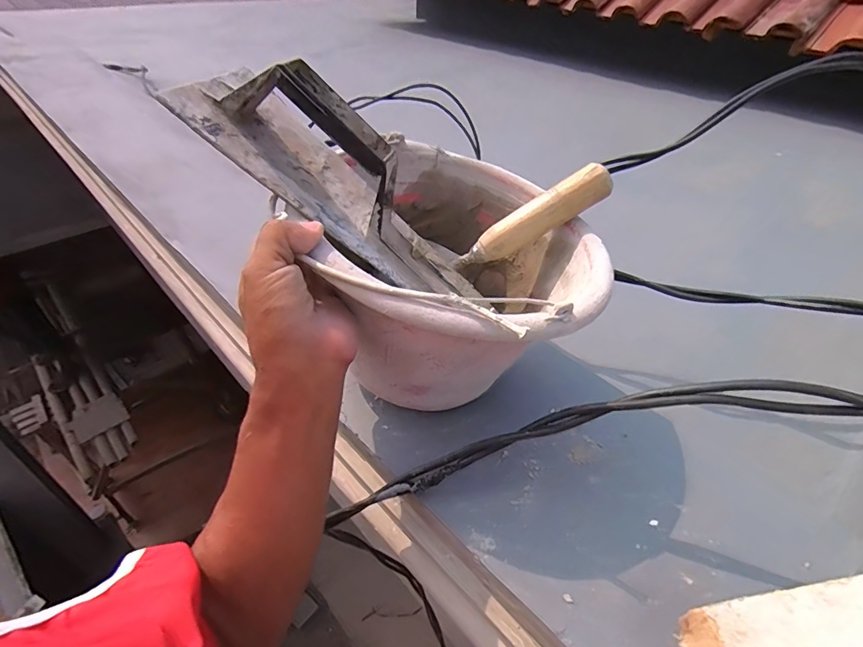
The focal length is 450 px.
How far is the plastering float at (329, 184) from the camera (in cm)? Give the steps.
Edge pixels: (214, 77), (479, 296)
True size ≈ 25.4 cm
Apparent size = √((479 - 214)² + (296 - 77)²) = 344 px
Distance = focal length · true size / apparent size = 450 · 25.4 / 344 = 33.2 cm
